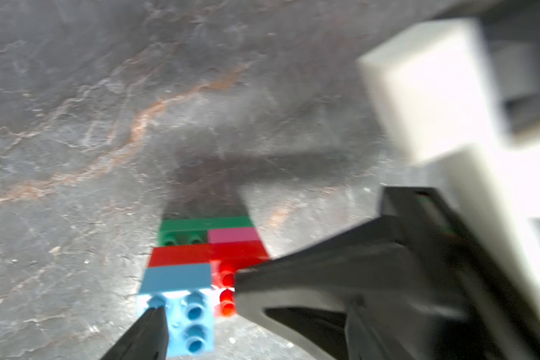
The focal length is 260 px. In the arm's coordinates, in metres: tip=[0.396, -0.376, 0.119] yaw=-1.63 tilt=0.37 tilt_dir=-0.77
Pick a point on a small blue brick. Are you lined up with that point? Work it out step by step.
Small blue brick: pixel (186, 315)
Spot straight below the gripper: (233, 269)
Gap right in the image ≈ -0.024 m
Gap up in the image ≈ -0.008 m
Image right, in the arm's axes = (cos(yaw), sin(yaw)) = (cos(-1.63), sin(-1.63)) = (-0.059, -0.998)
Image up, in the arm's axes = (-sin(yaw), cos(yaw)) = (0.998, -0.059)
Move = gap right · image right + gap up · image up = -0.024 · (-0.059, -0.998) + (-0.008) · (0.998, -0.059) = (-0.007, 0.024) m
Goal = tip + move = (0.396, -0.376) + (-0.007, 0.024) = (0.389, -0.352) m
Distance to move = √((-0.007)² + 0.024²) = 0.025 m
Lined up (within 0.02 m)? 0.025 ≥ 0.02, so no
